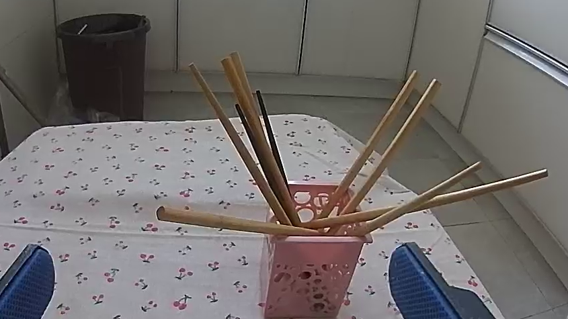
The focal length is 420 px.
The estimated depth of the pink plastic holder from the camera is 312 millimetres.
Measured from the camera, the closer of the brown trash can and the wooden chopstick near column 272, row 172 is the wooden chopstick.
